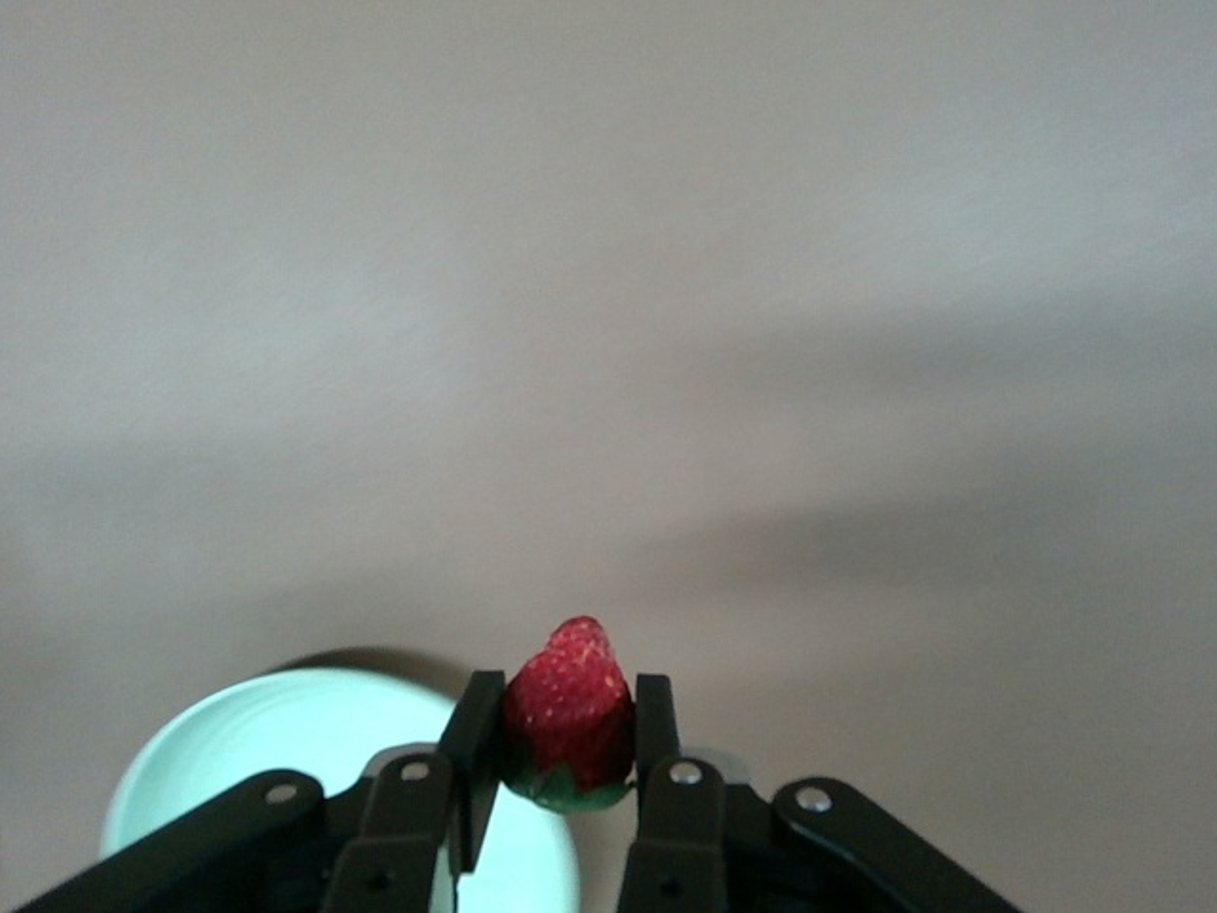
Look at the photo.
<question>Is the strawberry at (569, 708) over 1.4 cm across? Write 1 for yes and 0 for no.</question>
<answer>1</answer>
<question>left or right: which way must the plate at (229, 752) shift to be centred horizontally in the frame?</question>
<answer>right</answer>
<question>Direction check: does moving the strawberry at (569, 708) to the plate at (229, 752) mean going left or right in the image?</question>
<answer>left</answer>
